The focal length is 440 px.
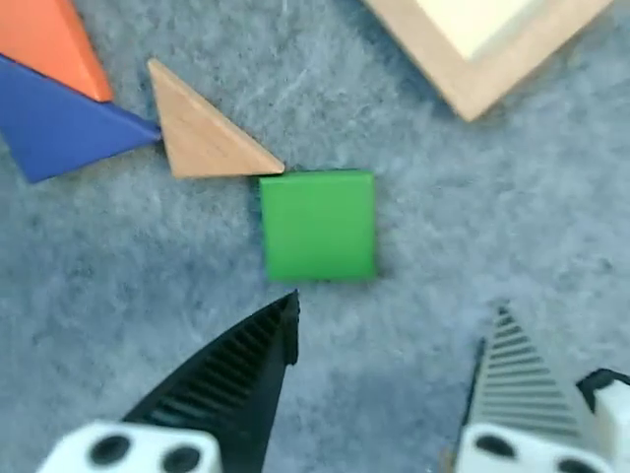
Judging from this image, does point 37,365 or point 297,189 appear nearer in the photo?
point 297,189

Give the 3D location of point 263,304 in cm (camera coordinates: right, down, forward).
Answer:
(-1.9, 2.5, 16.4)

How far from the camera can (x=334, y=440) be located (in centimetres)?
18.7

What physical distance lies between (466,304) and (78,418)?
16.8cm

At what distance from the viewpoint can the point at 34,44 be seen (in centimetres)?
12.6

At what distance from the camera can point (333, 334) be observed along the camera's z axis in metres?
0.167

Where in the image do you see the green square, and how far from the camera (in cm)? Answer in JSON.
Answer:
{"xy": [317, 225], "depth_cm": 14.0}

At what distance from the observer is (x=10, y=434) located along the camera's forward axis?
0.650 ft

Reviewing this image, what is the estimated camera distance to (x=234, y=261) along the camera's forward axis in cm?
15.8

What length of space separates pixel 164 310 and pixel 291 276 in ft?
0.180

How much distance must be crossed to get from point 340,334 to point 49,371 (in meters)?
0.121

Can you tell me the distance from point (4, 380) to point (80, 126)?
12.3 centimetres

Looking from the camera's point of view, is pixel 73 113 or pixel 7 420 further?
pixel 7 420

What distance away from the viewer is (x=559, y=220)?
0.144 meters

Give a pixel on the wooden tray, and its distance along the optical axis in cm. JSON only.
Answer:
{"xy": [472, 89], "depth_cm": 12.2}

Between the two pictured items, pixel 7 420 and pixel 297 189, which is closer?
pixel 297 189

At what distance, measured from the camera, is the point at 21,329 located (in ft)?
0.575

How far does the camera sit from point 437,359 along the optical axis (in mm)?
168

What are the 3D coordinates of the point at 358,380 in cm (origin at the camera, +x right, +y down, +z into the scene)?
(1.7, 5.6, 17.4)

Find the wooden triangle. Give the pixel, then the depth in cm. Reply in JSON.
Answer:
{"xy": [202, 138], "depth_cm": 13.2}
